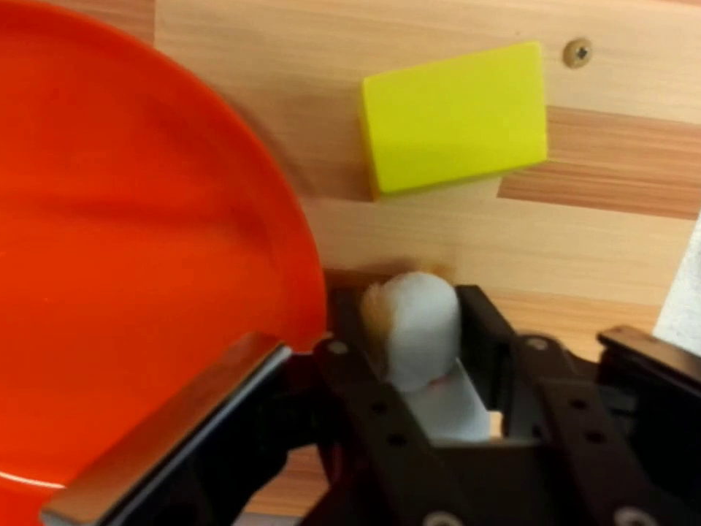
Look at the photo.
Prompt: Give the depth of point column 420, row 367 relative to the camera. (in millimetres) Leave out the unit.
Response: 151

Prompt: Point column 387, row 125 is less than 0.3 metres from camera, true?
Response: Yep

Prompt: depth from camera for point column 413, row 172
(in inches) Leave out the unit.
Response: 5.2

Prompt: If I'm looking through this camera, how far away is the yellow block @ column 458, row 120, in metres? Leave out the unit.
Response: 0.129

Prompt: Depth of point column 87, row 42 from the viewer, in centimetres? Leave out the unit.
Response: 14.1

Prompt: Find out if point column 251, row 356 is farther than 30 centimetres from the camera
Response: Nope

